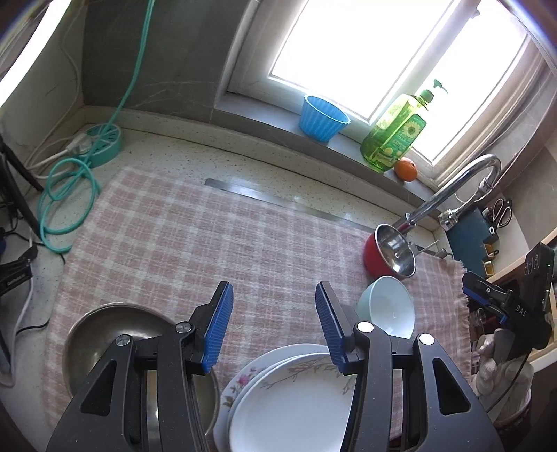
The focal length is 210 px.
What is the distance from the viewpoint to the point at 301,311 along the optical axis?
27.2 cm

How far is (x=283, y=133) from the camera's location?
1.349 feet

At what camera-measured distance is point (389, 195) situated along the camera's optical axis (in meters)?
0.517

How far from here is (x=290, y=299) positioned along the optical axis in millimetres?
278

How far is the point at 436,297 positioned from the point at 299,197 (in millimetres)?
429

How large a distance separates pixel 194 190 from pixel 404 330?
1.300 feet

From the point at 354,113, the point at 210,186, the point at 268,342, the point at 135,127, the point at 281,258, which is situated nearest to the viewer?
the point at 268,342

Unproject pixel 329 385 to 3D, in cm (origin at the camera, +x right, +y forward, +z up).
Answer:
(6.5, 20.1, -18.5)

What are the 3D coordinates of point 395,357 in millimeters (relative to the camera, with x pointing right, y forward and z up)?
(46, 61, -49)

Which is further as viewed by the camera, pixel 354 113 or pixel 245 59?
pixel 354 113

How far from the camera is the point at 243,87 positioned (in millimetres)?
421

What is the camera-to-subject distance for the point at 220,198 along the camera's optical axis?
32.6 centimetres

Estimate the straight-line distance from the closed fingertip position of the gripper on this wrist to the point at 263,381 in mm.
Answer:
119

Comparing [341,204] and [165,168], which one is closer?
[165,168]

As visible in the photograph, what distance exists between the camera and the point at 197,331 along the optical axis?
74mm

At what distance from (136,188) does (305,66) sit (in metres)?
0.454

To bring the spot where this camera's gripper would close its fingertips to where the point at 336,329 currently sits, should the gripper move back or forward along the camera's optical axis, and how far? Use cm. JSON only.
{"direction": "back", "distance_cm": 5.4}

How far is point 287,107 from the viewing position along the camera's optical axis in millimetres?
461

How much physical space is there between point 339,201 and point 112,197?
0.459 metres

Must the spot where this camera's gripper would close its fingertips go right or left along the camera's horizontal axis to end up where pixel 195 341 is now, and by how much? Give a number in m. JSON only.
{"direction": "left", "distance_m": 0.030}

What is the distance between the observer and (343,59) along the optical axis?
371 mm

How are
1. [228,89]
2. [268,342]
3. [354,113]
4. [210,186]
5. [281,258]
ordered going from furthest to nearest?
[354,113] → [228,89] → [210,186] → [281,258] → [268,342]

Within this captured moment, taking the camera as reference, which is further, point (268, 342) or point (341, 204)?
point (341, 204)

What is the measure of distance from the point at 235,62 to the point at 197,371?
1.682 ft

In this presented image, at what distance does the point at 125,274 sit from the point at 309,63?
0.556 m

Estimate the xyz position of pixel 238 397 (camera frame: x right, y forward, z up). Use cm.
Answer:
(-3.5, 15.8, -16.2)

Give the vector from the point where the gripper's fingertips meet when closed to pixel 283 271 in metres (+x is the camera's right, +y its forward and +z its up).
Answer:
(0.012, 0.166, -0.023)
